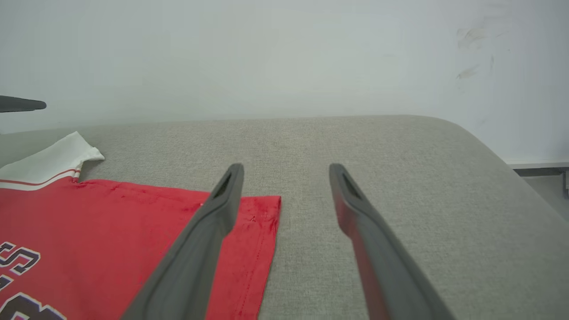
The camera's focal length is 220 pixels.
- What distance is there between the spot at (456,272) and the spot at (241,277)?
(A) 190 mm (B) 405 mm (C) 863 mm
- A
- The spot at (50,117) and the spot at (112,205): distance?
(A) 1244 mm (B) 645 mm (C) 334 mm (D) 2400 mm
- B
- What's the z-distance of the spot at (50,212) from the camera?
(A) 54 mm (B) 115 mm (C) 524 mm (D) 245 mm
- D
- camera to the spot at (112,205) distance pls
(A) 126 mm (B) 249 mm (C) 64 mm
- B
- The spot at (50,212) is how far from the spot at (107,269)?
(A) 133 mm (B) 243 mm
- A
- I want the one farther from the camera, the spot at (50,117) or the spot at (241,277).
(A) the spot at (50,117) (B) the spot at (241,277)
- A
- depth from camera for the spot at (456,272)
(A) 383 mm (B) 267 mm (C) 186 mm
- C
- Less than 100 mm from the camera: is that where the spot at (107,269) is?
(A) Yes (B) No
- B
